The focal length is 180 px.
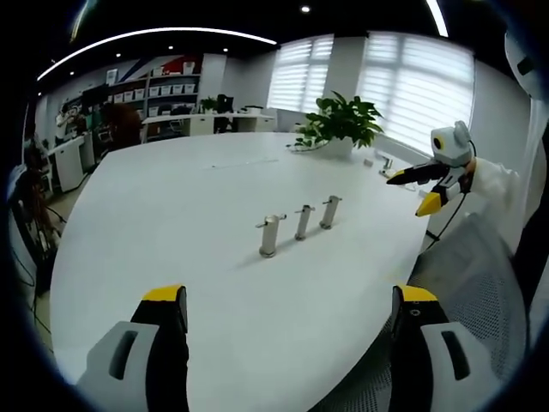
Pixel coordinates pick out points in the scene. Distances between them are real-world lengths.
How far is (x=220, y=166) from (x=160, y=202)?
26.0 centimetres

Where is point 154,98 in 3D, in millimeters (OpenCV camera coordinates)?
(-3360, -2850, 3090)

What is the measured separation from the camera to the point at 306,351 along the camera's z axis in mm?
152

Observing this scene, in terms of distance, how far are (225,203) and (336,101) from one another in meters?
0.799

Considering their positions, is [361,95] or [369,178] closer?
[369,178]

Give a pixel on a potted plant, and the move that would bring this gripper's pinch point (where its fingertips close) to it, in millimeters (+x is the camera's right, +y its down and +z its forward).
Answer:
[339, 124], offset (263, -481, 698)

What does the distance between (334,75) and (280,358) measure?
3.317 m

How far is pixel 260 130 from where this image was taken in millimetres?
3047

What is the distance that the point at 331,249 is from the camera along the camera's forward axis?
0.304 metres

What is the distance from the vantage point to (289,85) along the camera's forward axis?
3.224 metres

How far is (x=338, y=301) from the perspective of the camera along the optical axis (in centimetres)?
21.5

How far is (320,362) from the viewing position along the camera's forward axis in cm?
14.0

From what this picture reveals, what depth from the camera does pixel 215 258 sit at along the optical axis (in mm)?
245

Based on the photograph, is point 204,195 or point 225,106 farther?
point 225,106

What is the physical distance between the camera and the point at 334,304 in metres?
0.211

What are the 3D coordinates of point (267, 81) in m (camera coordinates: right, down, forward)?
(-0.466, -3.170, 3.709)

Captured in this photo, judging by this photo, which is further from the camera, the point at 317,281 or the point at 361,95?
the point at 361,95

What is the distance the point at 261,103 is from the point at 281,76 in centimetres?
94.6
